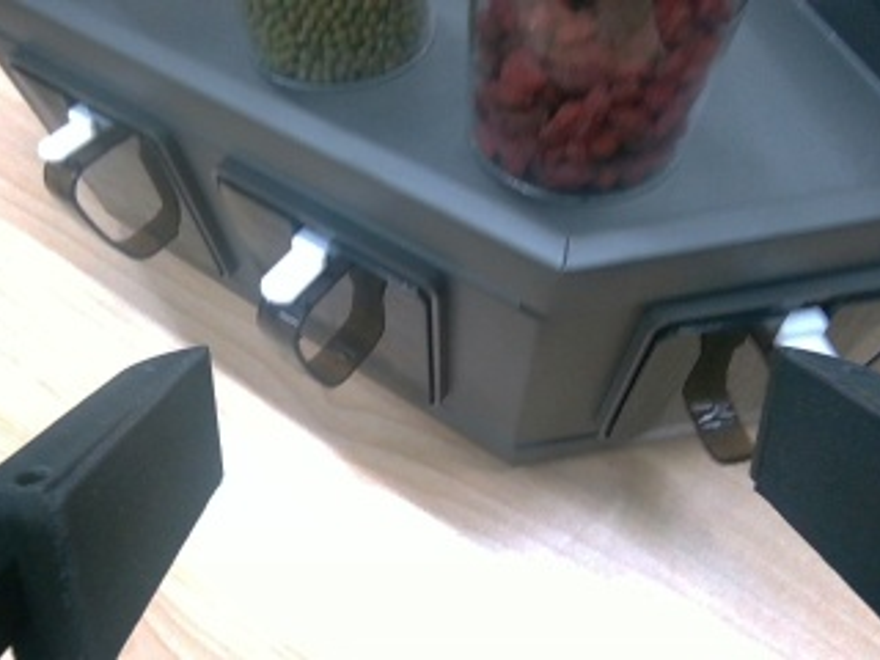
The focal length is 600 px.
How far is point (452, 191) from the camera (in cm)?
13.6
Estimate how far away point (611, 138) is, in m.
0.14
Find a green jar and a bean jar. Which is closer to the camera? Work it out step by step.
Green jar: at (325, 42), depth: about 17.1 cm
Bean jar: at (589, 67), depth: about 13.1 cm
Comparison: 13.1 < 17.1
Closer to the camera: bean jar
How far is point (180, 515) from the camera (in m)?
0.08
